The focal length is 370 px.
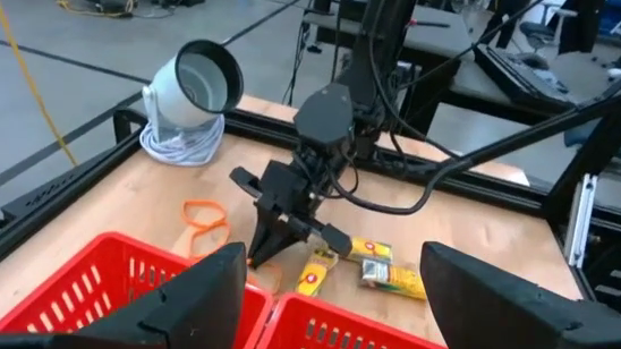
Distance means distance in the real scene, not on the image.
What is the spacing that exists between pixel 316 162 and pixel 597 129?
45.3 centimetres

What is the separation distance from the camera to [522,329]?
0.07 metres

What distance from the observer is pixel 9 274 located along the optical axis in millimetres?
388

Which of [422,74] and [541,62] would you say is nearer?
[422,74]

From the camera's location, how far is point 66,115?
7.292 ft

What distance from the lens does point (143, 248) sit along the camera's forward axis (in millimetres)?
216

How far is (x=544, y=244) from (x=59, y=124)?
245.3 cm

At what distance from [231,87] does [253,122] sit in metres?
0.15

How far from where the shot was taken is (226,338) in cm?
8.4

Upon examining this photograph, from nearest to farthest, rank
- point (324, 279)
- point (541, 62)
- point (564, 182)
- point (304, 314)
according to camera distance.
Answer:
point (304, 314) → point (324, 279) → point (564, 182) → point (541, 62)

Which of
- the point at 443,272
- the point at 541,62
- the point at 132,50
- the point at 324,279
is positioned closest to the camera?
the point at 443,272

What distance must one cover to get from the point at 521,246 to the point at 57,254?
0.66 metres

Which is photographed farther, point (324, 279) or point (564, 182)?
point (564, 182)

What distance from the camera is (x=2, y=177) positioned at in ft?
5.56

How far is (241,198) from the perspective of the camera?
560 millimetres

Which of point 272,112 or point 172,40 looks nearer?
point 272,112

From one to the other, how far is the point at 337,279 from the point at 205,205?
21.8 centimetres

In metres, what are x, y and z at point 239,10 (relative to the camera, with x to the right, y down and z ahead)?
(-0.911, -2.091, 4.739)

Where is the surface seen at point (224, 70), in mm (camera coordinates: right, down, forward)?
(-135, -163, 579)

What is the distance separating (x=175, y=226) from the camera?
1.611 ft

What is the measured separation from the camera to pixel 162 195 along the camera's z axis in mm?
535

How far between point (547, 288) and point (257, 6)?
206.63 inches

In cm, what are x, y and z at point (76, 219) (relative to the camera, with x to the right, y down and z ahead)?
(-30.7, 5.9, 46.9)
